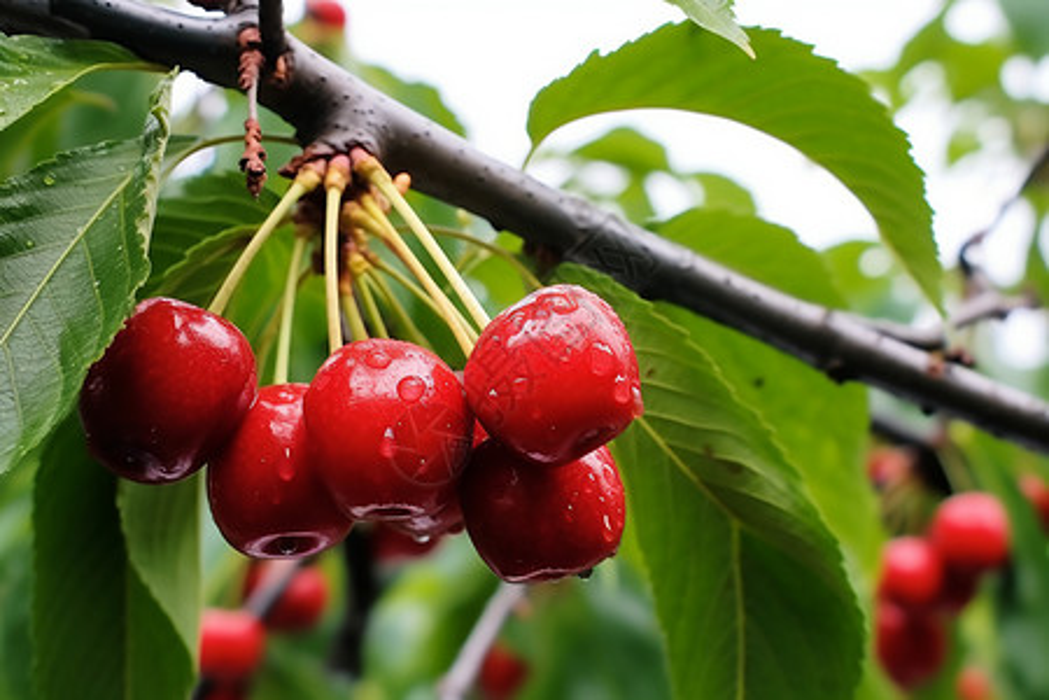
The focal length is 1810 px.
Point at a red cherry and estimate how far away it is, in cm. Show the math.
Pixel: (166, 390)
Edges: (110, 467), (222, 318)
Size in pixels = √((222 − 110)² + (467 − 318)²) = 186 px
Physical size ≈ 2.3 cm
Depth = focal length × physical size / size in pixels = 1810 × 2.3 / 186 = 22.4 cm
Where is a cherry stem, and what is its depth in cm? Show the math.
Pixel: (332, 243)
Edges: (332, 351), (339, 155)
Size in pixels = √((339 − 332)² + (351 − 155)²) = 196 px
Physical size ≈ 2.6 cm
Depth = focal length × physical size / size in pixels = 1810 × 2.6 / 196 = 24.0 cm
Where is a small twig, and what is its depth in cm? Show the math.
Pixel: (252, 108)
Edges: (250, 26), (255, 194)
Size in pixels = √((255 − 250)² + (194 − 26)²) = 168 px
Physical size ≈ 2.3 cm
Depth = focal length × physical size / size in pixels = 1810 × 2.3 / 168 = 24.8 cm
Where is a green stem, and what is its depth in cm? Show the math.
Pixel: (425, 241)
Edges: (369, 162), (486, 325)
Size in pixels = √((486 − 369)² + (325 − 162)²) = 201 px
Physical size ≈ 2.7 cm
Depth = focal length × physical size / size in pixels = 1810 × 2.7 / 201 = 24.3 cm
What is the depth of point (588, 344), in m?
0.219
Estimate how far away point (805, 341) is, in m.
0.322
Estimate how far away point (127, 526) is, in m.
0.276
